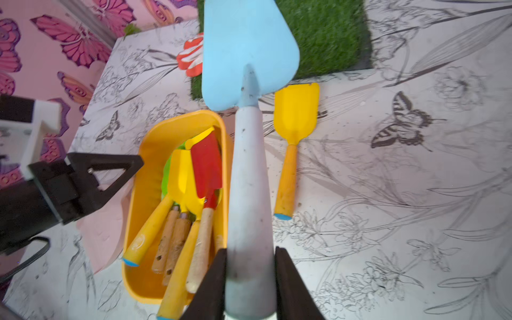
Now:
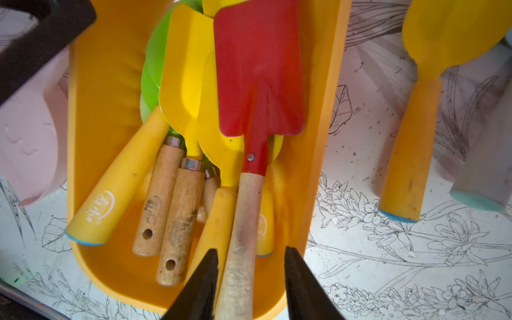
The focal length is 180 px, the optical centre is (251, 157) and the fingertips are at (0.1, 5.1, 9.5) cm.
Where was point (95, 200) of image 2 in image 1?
[136, 240]
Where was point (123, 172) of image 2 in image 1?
[150, 225]
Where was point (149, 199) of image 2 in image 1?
[161, 239]
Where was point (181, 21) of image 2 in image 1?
[176, 154]
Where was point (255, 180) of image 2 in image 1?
[207, 210]
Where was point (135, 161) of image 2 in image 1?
[156, 219]
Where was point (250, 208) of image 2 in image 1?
[205, 223]
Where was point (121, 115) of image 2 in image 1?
[151, 203]
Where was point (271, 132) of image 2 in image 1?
[213, 187]
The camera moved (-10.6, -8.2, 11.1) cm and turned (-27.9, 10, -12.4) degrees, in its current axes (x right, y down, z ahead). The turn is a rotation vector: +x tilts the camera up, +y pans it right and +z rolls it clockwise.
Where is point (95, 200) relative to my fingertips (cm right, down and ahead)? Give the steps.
Same point in image 1: (136, 240)
Lens distortion: small, but non-square pixels can throw off triangulation
Depth by eye ≈ 12.2 cm
Right of the camera = (x − centre x) × depth ÷ focal length = (95 − 251) × 12.2 ÷ 180 = -10.6 cm
Down from the camera = (y − centre y) × depth ÷ focal length = (200 − 157) × 12.2 ÷ 180 = 2.9 cm
From the fingertips = (right, down, depth) − fingertips = (-10.6, 2.9, 12.2) − (0.1, 5.1, 9.5) = (-10.7, -2.2, 2.7) cm
If I closed now, would that point be between the fingertips? no
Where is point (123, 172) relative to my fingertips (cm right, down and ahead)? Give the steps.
Same point in image 1: (150, 225)
Lens distortion: small, but non-square pixels can throw off triangulation
Depth by eye ≈ 13.0 cm
Right of the camera = (x − centre x) × depth ÷ focal length = (123 − 251) × 13.0 ÷ 180 = -9.2 cm
Down from the camera = (y − centre y) × depth ÷ focal length = (172 − 157) × 13.0 ÷ 180 = 1.1 cm
From the fingertips = (right, down, depth) − fingertips = (-9.2, 1.1, 13.0) − (0.1, 5.1, 9.5) = (-9.3, -4.0, 3.5) cm
If I closed now, would that point be between the fingertips? no
